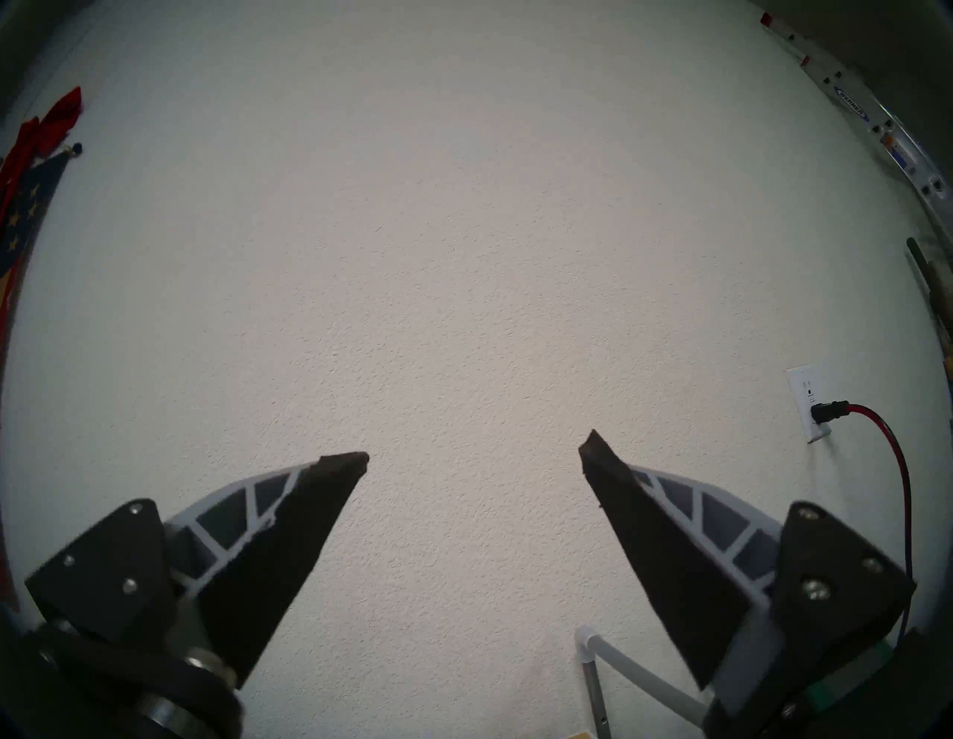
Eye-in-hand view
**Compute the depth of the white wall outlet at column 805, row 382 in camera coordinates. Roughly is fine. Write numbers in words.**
Four hundred seventy-five millimetres.

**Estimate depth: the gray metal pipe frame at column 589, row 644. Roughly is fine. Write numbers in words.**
Two hundred sixty-three millimetres.

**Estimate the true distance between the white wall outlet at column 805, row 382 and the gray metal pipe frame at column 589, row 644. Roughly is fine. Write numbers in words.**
Five hundred four millimetres.

